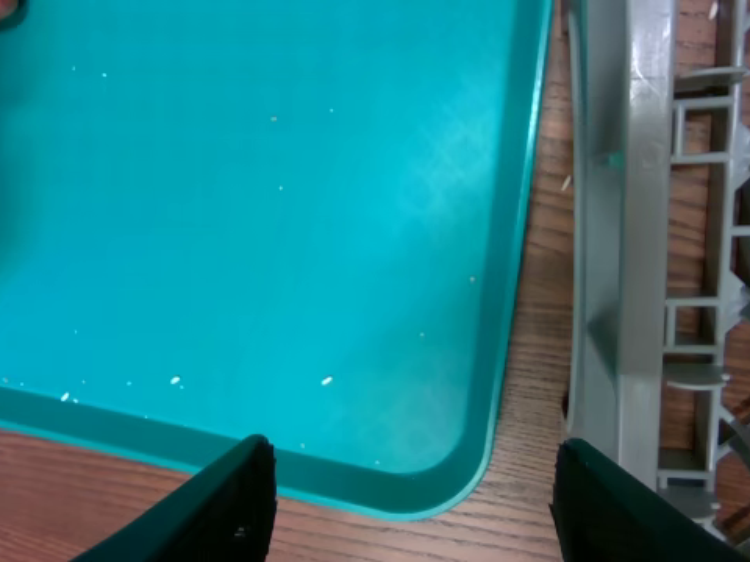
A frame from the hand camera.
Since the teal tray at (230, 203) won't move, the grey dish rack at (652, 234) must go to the left in the image to meet it.
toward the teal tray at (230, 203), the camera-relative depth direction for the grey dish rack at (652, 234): farther
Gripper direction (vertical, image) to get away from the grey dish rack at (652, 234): down.
